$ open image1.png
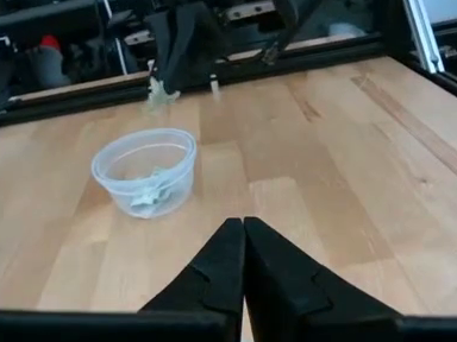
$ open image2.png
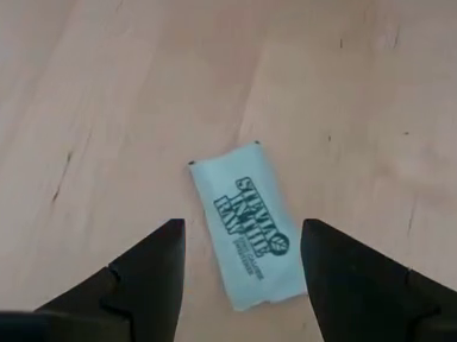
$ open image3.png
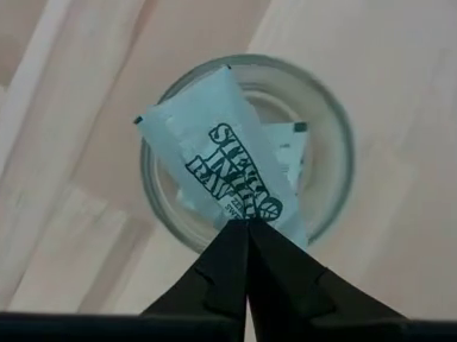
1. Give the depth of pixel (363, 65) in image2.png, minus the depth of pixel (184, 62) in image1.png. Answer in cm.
-16.2 cm.
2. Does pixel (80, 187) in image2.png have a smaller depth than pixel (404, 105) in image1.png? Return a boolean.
True
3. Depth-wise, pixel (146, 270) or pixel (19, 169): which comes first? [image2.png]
Pixel (146, 270).
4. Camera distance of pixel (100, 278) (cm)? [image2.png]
~6.8 cm.
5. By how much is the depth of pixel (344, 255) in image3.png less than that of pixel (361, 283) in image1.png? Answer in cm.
10.2 cm.
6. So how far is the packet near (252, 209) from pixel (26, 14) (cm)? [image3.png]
~14.5 cm.
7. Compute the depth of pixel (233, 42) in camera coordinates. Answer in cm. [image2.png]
~17.7 cm.
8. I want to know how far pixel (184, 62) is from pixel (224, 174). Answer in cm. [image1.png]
~13.8 cm.
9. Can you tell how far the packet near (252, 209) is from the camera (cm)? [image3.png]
~10.8 cm.
